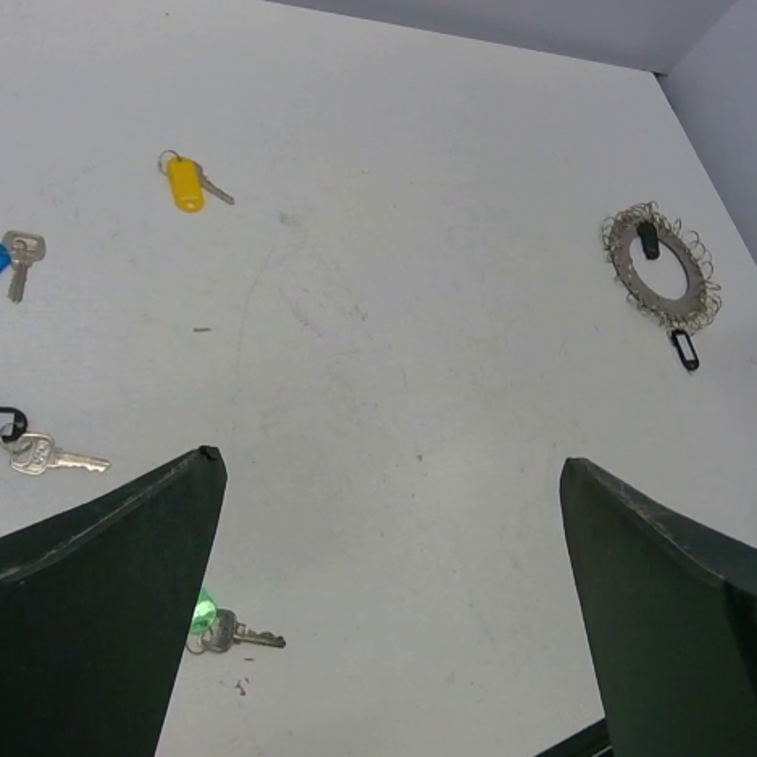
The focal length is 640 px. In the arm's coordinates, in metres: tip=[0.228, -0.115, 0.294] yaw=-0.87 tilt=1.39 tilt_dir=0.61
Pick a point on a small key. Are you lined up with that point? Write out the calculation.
Small key: at (34, 452)
Going straight down, the gripper lands at: (200, 618)
Error right in the image ~ -0.110 m
Error up in the image ~ 0.085 m
Image right, in the arm's axes = (cos(yaw), sin(yaw)) = (cos(-0.87), sin(-0.87)) = (0.645, -0.764)
Image up, in the arm's axes = (-sin(yaw), cos(yaw)) = (0.764, 0.645)
Move = error right * image right + error up * image up = -0.110 * (0.645, -0.764) + 0.085 * (0.764, 0.645) = (-0.006, 0.139) m
New position = tip + move = (0.228, -0.115) + (-0.006, 0.139) = (0.222, 0.024) m
Distance to move = sqrt((-0.006)**2 + 0.139**2) = 0.139 m
Lined up (within 0.02 m)? 0.139 >= 0.02, so no
